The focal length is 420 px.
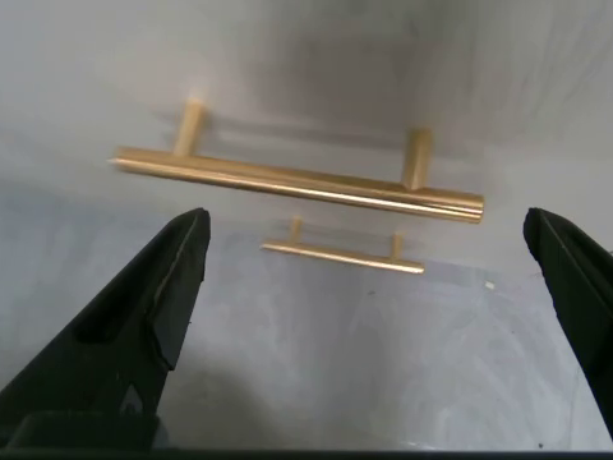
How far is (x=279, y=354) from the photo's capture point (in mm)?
567

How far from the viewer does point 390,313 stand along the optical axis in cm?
54.6

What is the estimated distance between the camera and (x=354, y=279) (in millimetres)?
563

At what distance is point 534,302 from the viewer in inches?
20.31

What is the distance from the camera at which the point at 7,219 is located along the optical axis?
2.253 ft

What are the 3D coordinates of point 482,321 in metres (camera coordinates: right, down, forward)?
(0.227, 0.118, 0.522)

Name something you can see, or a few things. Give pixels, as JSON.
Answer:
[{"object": "handle", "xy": [303, 185]}]

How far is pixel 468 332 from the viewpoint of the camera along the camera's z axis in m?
0.523

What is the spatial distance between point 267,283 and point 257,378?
0.423 feet

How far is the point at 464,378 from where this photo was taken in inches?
20.29

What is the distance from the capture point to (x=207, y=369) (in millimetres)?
581

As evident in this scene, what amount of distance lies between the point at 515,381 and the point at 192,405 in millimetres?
426

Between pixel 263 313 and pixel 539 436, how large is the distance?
0.382 metres

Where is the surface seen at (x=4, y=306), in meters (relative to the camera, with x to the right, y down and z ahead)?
(-0.454, 0.115, 0.659)

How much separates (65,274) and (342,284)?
0.419 meters
